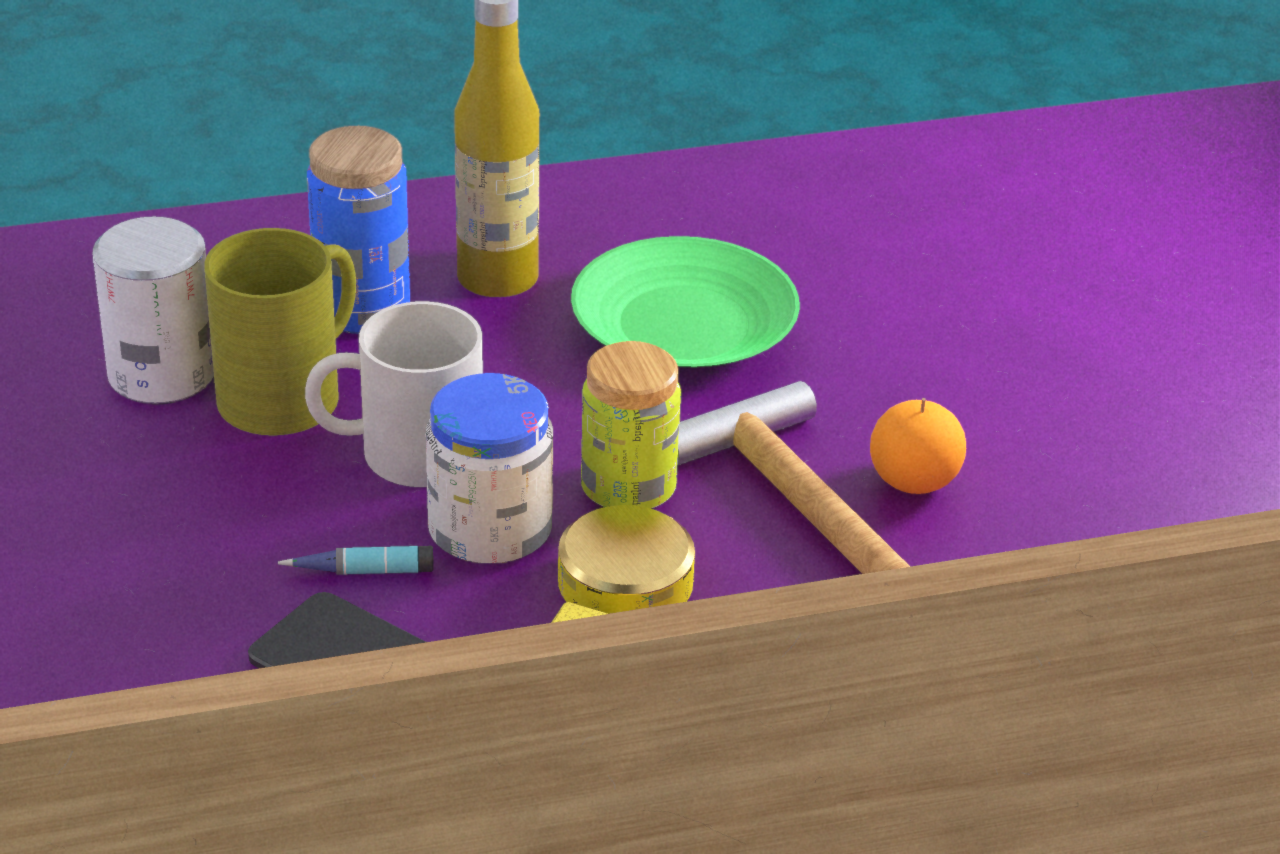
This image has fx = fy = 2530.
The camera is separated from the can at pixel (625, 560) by 1.6 m.
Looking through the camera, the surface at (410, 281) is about 1.9 m away.
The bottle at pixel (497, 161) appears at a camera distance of 1.8 m.
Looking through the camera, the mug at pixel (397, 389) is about 1.6 m away.
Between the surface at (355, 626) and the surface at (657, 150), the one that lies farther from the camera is the surface at (657, 150).
